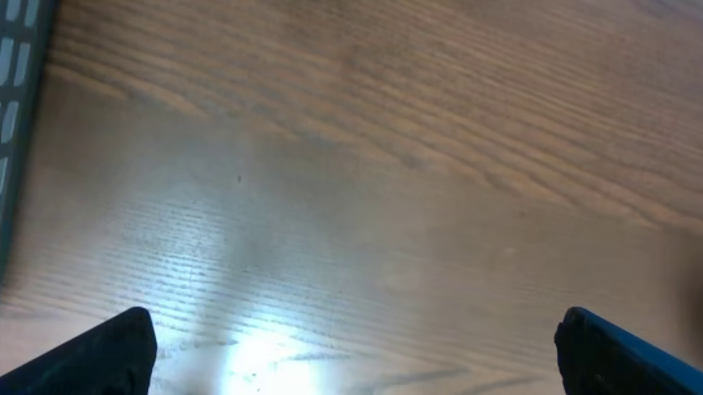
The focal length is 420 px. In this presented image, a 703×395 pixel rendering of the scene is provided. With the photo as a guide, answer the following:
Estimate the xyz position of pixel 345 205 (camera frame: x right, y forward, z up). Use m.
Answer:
(-0.005, 0.354, -0.006)

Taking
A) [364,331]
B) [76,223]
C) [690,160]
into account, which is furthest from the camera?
[690,160]

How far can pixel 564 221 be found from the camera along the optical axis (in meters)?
0.40

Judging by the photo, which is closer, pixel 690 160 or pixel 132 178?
pixel 132 178

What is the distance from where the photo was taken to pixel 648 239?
0.42m

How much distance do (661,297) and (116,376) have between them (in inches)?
20.62

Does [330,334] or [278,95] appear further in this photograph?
[330,334]

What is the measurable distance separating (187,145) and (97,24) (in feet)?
0.34

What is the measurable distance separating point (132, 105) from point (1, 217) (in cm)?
11.4

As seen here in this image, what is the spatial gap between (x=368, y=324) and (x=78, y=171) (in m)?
0.27

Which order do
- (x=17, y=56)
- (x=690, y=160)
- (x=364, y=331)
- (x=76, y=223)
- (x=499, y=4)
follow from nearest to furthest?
1. (x=17, y=56)
2. (x=76, y=223)
3. (x=499, y=4)
4. (x=364, y=331)
5. (x=690, y=160)

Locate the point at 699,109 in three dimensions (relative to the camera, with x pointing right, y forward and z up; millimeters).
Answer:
(345, 403, 87)

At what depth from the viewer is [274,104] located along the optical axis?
326mm

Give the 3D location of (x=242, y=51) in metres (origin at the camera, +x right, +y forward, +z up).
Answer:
(-0.084, 0.314, 0.111)

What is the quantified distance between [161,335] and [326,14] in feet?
0.96

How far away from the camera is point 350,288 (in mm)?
371

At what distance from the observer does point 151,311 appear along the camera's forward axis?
13.44 inches

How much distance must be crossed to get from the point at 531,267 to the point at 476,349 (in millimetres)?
96

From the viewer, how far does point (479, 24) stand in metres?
0.34

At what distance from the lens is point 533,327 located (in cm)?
41.7

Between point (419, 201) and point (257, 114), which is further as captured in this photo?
point (419, 201)

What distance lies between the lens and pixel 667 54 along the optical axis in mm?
384

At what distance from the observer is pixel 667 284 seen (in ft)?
1.44
